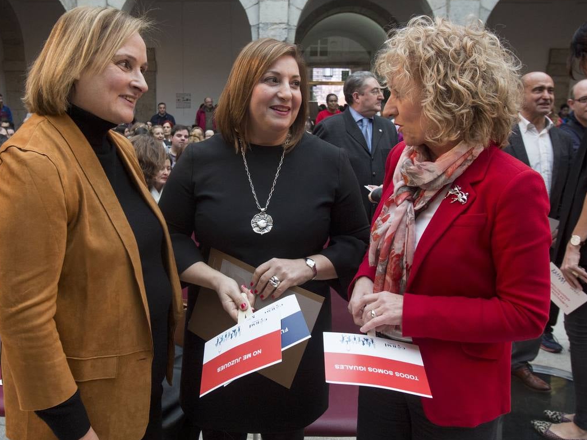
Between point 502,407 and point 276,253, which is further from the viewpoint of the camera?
point 276,253

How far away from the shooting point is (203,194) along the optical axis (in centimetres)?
157

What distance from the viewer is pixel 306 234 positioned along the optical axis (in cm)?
157

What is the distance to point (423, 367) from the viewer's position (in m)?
1.18

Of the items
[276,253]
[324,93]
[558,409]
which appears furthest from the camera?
[324,93]

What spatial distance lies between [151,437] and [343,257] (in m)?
0.77

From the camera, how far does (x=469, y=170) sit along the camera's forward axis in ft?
4.01

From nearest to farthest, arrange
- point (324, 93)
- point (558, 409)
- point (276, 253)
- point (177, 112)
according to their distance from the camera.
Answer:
point (276, 253) → point (558, 409) → point (177, 112) → point (324, 93)

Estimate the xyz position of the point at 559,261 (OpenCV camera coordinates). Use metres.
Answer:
(1.23, 0.19, 2.48)

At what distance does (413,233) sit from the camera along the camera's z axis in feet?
4.14

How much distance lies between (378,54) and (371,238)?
0.49 m

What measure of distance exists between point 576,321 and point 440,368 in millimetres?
1478

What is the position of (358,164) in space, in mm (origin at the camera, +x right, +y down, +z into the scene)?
(546, -463, 4478)

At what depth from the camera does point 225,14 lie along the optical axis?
1522 cm

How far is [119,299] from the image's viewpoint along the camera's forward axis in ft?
4.12

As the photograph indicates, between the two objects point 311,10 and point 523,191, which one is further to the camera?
point 311,10

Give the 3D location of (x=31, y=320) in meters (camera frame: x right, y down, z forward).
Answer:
(-0.54, 0.21, 1.09)

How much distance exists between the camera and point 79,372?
1.22m

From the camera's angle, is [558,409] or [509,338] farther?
[558,409]

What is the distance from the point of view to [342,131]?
4.62 metres

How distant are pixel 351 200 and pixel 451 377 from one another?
2.11 ft

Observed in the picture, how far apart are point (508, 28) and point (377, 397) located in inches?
638

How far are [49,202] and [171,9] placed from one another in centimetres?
1555
